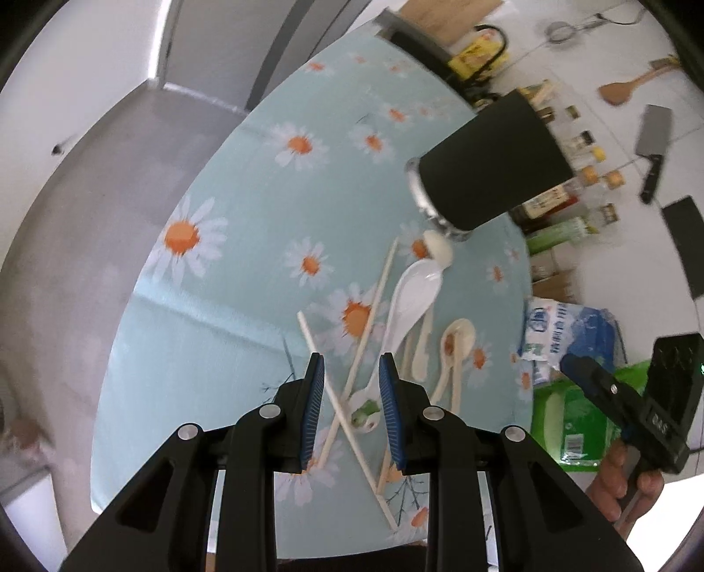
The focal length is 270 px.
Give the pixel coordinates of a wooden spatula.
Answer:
[625, 90]

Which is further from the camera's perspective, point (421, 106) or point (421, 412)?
point (421, 106)

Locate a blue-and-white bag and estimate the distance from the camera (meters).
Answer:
[568,335], 0.312 meters

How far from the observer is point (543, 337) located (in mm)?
323

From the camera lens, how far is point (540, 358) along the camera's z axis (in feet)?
1.049

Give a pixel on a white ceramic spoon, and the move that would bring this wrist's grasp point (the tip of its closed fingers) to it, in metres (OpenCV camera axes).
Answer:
[416, 288], offset (0.050, -0.039, 0.082)

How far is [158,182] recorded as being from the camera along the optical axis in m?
0.905

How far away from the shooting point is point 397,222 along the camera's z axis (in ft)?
0.825

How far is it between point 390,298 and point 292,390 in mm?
142

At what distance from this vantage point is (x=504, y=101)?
0.179m

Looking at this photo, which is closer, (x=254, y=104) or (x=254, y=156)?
(x=254, y=156)

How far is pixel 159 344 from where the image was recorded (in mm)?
123

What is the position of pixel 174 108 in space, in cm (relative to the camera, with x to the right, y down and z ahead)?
(-99.4, -102.8, 99.1)

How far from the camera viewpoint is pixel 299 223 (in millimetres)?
194

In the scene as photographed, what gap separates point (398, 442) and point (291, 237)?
154 millimetres

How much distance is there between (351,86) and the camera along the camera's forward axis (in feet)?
0.959

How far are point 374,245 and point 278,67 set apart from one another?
4.351 ft

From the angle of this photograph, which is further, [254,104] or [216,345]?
[254,104]

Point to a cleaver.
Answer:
(654, 137)

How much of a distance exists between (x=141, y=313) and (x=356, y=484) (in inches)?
7.05

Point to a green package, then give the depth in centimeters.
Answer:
[568,423], 26.3 centimeters

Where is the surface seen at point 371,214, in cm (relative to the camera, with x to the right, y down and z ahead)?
(1.5, -7.1, 23.5)

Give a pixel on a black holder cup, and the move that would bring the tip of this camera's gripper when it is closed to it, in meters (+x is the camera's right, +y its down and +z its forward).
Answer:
(489, 163), offset (0.127, -0.157, 0.080)
